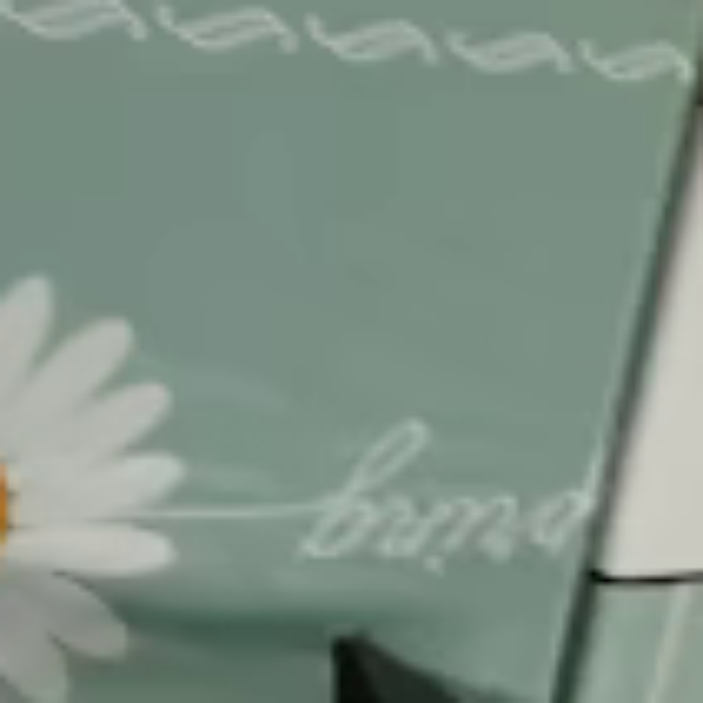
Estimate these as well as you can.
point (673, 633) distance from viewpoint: 43.2 centimeters
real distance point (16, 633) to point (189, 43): 14.1 centimeters
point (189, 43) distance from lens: 32.9 centimeters
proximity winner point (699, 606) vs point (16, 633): Point (16, 633)
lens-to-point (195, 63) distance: 33.2 centimeters
